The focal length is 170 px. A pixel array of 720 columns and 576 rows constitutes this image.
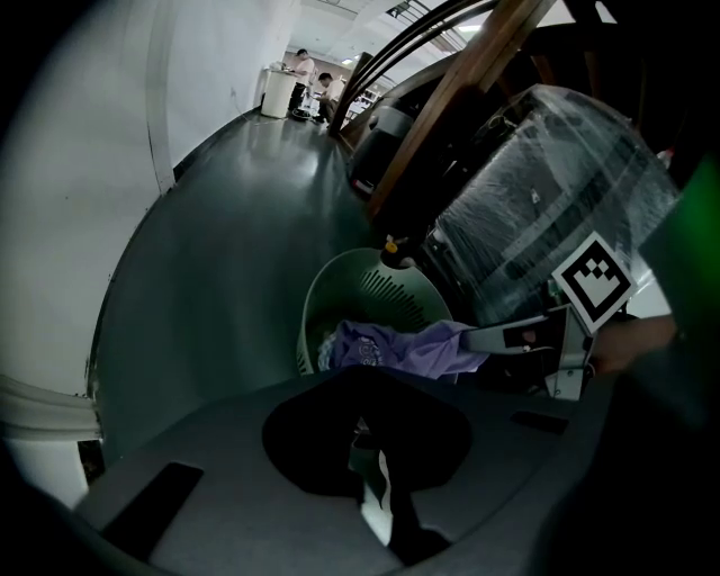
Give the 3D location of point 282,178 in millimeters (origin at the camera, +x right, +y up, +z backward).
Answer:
(-465, 667, -914)

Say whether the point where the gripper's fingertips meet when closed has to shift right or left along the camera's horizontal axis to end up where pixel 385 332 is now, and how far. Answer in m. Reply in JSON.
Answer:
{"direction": "right", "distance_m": 0.064}

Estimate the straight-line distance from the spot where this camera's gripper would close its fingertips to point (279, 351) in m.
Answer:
0.424

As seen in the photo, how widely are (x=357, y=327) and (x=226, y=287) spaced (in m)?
0.429

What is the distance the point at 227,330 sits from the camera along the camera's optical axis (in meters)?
0.407

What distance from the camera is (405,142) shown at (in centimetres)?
71.8

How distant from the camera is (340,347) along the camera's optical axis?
402 mm

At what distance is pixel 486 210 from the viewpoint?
0.437 meters

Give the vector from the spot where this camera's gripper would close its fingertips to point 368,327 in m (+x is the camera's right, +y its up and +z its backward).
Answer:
(0.020, -0.058, -0.320)

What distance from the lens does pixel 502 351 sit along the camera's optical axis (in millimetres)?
138

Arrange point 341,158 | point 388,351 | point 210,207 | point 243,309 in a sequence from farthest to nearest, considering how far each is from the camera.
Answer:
point 341,158
point 210,207
point 243,309
point 388,351

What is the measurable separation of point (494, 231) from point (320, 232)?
2.271ft

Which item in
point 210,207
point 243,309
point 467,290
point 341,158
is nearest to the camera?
point 243,309

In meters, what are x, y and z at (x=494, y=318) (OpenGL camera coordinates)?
(0.429, -0.107, -0.444)

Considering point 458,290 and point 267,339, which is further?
point 458,290

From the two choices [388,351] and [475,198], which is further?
[475,198]

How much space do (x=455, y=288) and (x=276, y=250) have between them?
2.236 ft

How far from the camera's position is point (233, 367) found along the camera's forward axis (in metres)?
0.365

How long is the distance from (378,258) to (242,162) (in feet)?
3.928

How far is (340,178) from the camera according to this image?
47.70 inches

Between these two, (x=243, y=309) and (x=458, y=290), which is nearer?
(x=243, y=309)

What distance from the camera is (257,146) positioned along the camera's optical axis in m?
1.055

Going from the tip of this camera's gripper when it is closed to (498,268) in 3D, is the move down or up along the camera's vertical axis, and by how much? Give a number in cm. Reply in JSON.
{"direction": "up", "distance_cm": 10.3}

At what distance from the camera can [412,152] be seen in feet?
2.259

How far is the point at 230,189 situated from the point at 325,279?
84.6 centimetres

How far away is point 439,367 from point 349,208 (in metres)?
0.994

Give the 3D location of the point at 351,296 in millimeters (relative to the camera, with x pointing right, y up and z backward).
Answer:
(-18, -35, -509)
